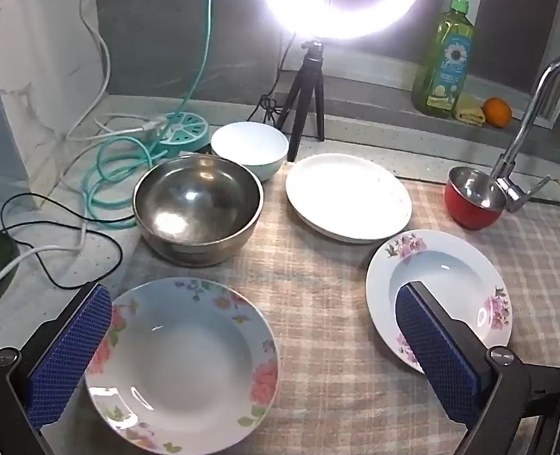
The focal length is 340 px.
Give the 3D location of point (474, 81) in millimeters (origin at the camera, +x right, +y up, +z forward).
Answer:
(502, 348, 696)

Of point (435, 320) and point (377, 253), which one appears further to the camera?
point (377, 253)

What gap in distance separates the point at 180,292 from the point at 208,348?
0.209 feet

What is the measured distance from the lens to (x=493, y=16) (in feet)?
1.843

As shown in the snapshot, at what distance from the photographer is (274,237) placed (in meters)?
0.425

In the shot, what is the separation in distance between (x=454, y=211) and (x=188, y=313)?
0.400 m

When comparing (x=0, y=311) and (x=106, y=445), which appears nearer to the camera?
(x=106, y=445)

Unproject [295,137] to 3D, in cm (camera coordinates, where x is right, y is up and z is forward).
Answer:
(2.9, 15.4, 57.1)

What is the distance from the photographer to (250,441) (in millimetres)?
263

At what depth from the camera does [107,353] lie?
0.274m

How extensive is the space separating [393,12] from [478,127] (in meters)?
0.346

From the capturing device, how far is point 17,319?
316 millimetres

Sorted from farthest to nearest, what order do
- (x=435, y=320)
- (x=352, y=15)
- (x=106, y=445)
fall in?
(x=352, y=15), (x=106, y=445), (x=435, y=320)

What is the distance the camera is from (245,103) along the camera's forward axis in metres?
0.629

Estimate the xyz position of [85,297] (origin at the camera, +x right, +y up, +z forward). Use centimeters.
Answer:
(-6.0, -2.4, 9.2)

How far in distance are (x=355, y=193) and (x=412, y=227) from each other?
0.102 meters

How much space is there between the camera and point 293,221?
44.6cm

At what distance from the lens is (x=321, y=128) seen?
2.062 feet

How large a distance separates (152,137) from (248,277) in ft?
1.048

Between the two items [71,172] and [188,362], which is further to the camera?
[71,172]

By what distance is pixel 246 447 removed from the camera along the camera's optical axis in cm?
25.9

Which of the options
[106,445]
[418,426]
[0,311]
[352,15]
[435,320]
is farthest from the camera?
[352,15]

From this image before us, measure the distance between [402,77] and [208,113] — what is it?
440 millimetres
